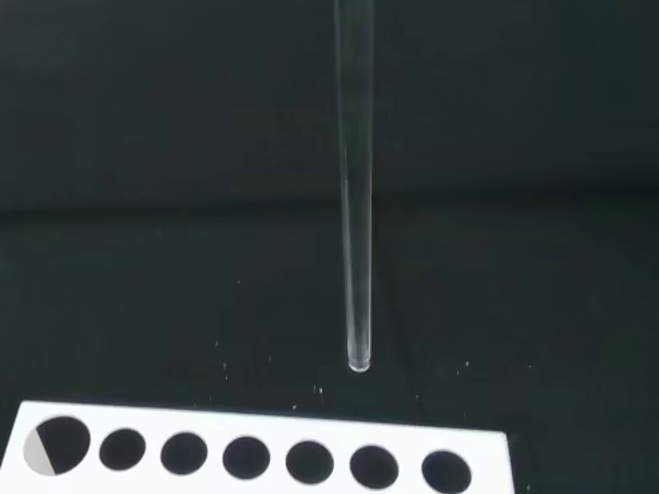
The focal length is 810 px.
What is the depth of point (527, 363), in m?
0.500
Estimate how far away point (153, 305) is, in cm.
53.8
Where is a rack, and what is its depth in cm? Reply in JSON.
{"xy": [259, 454], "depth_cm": 38.2}
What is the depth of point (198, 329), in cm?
52.4
